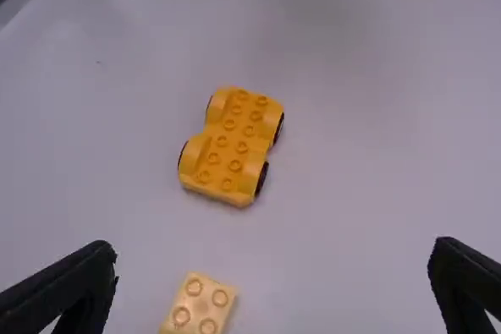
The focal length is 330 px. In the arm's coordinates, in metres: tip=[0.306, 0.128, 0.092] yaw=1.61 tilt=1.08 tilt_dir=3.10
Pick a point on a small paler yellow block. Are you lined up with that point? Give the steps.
Small paler yellow block: pixel (204, 301)
Spot straight below the gripper: (242, 320)
Error right in the image ≈ -0.024 m
Error up in the image ≈ 0.007 m
Image right, in the arm's axes = (cos(yaw), sin(yaw)) = (cos(1.61), sin(1.61)) = (-0.039, 0.999)
Image up, in the arm's axes = (-sin(yaw), cos(yaw)) = (-0.999, -0.039)
Move = error right · image right + error up · image up = -0.024 · (-0.039, 0.999) + 0.007 · (-0.999, -0.039) = (-0.006, -0.024) m
Goal = tip + move = (0.306, 0.128) + (-0.006, -0.024) = (0.300, 0.104) m
Distance to move = √((-0.006)² + (-0.024)²) = 0.025 m
Lined up (within 0.02 m)? 0.025 ≥ 0.02, so no
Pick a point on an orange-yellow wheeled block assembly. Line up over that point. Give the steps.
Orange-yellow wheeled block assembly: pixel (222, 161)
Spot straight below the gripper: (242, 320)
Error right in the image ≈ -0.020 m
Error up in the image ≈ 0.097 m
Image right, in the arm's axes = (cos(yaw), sin(yaw)) = (cos(1.61), sin(1.61)) = (-0.039, 0.999)
Image up, in the arm's axes = (-sin(yaw), cos(yaw)) = (-0.999, -0.039)
Move = error right · image right + error up · image up = -0.020 · (-0.039, 0.999) + 0.097 · (-0.999, -0.039) = (-0.096, -0.024) m
Goal = tip + move = (0.306, 0.128) + (-0.096, -0.024) = (0.210, 0.104) m
Distance to move = √((-0.096)² + (-0.024)²) = 0.099 m
Lined up to begin with (within 0.02 m)? 0.099 ≥ 0.02, so no
